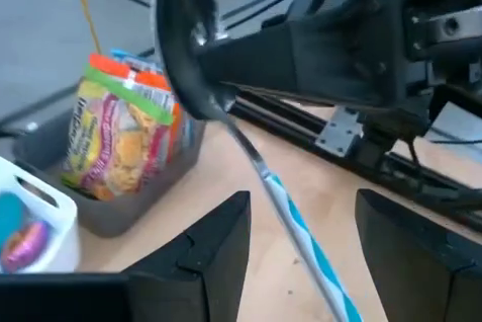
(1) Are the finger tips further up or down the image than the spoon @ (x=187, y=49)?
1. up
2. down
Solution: 2. down
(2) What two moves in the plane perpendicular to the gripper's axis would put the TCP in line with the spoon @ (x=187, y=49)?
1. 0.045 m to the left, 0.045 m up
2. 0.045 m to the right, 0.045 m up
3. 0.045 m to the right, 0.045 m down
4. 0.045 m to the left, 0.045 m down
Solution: 1. 0.045 m to the left, 0.045 m up
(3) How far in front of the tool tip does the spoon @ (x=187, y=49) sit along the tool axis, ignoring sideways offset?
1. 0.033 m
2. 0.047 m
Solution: 2. 0.047 m
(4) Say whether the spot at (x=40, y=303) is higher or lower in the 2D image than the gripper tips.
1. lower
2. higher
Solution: 1. lower
